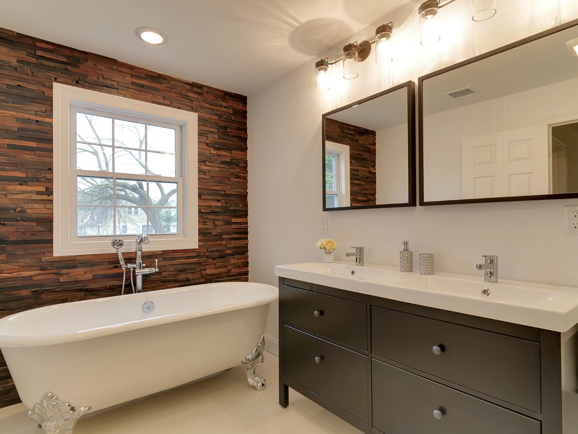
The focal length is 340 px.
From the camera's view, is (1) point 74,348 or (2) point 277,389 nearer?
(1) point 74,348

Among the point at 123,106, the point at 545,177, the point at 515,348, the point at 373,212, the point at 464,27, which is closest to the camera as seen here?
the point at 515,348

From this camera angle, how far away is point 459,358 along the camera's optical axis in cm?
130

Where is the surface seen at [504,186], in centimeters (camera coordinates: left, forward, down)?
(-102, 160, -15)

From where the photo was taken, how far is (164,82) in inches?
117

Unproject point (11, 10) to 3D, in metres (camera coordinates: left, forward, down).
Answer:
(1.69, 2.05, -1.25)

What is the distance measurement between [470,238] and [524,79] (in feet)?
2.54

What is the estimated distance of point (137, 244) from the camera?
2.68 m

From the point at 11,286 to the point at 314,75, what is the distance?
104 inches

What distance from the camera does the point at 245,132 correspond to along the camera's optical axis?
3.50m

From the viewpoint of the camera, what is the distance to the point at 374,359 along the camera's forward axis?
5.28 ft

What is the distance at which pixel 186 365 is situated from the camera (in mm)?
2071

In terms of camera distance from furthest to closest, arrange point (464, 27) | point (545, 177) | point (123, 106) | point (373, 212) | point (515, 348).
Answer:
1. point (123, 106)
2. point (373, 212)
3. point (464, 27)
4. point (545, 177)
5. point (515, 348)

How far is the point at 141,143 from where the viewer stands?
297 cm

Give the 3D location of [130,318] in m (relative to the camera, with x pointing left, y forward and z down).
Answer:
(1.19, 2.51, 0.76)

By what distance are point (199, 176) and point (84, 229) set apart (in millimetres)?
1054

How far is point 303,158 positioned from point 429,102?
1.14 m

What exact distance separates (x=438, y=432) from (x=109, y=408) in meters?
1.99

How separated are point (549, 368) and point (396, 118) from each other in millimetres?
1485

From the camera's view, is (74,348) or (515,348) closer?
(515,348)

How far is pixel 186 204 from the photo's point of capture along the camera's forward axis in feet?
10.2

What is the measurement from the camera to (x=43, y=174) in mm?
2377

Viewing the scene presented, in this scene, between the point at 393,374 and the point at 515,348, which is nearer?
the point at 515,348
